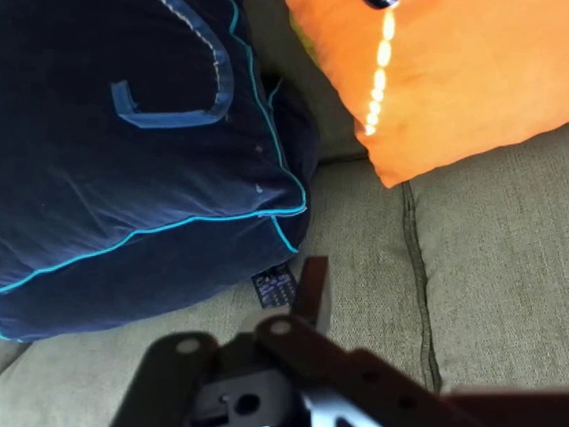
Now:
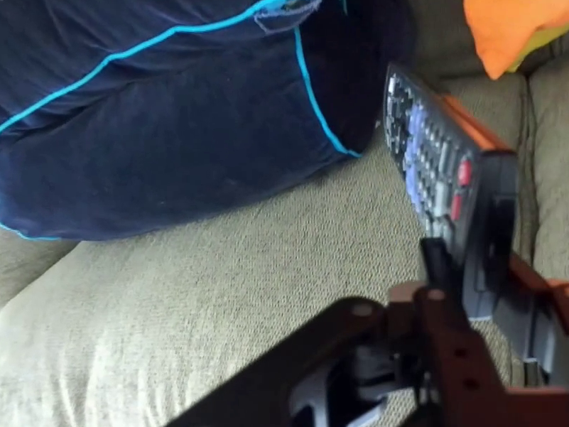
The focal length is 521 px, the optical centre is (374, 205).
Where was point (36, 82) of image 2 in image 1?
[71, 252]
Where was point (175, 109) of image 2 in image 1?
[176, 250]
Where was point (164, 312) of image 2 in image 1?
hidden
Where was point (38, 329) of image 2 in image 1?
[48, 409]
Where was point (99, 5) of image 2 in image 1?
[137, 211]
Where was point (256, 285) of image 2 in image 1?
hidden
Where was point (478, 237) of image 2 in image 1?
moved
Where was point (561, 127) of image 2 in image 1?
[432, 212]
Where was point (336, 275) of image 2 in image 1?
hidden
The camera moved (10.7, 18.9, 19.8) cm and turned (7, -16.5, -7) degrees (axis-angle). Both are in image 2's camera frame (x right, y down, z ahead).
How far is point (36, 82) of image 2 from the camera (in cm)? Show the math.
Same point in image 1: (71, 252)
Lens distortion: small
Without the rotation = (71, 252) rotated by (-7, 16.5, 7) degrees = (238, 283)
Shift in x = 238 - 36 = 202 px
Pixels from centre = 238 - 374 = -136 px
Depth = (focal length * move right - pixels from centre * move ahead) / shift = (521 * 10.7 - (-136) * 19.8) / 202 = (5574.7 - (-2692.8)) / 202 = 8267.5 / 202 = 40.9 cm
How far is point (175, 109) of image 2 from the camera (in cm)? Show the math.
Same point in image 1: (176, 250)
Lens distortion: small
Without the rotation = (176, 250) rotated by (-7, 16.5, 7) degrees = (325, 296)
Shift in y = 296 - 109 = 187 px
Pixels from centre = 296 - 205 = 91 px
Depth = (focal length * move down - pixels from centre * move ahead) / shift = (521 * 18.9 - 91 * 19.8) / 187 = (9846.9 - 1801.8) / 187 = 8045.1 / 187 = 43.0 cm
